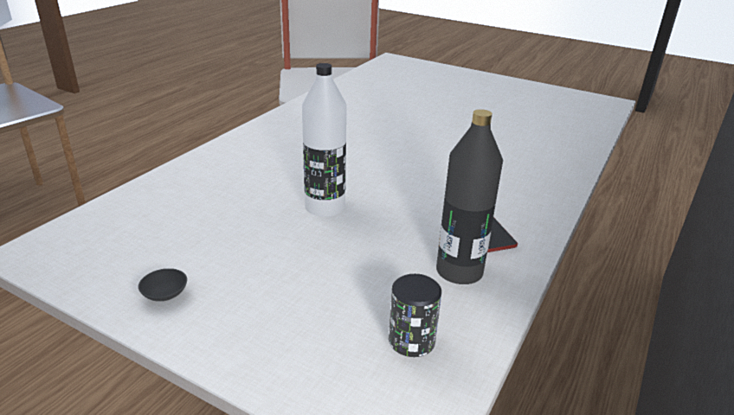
[request] Does the bowl near column 163, row 284 sit beyond the 60 cm mark from the camera? (yes/no)
[reply] Yes
[request] What's the range from the camera to the can near column 414, row 315 (centimeters)? Number only.
[reply] 82.5
[request] In this image, which is closer: the bottle near column 469, row 202 or pixel column 641, row 386?
[reply] bottle near column 469, row 202
[request] How far does the camera sit from pixel column 340, row 170 (centimeters)? Number only.
[reply] 116.8
[request] Can you see whether pixel column 405, row 286 or pixel column 201, row 172 is farther from the camera?
[reply] pixel column 201, row 172
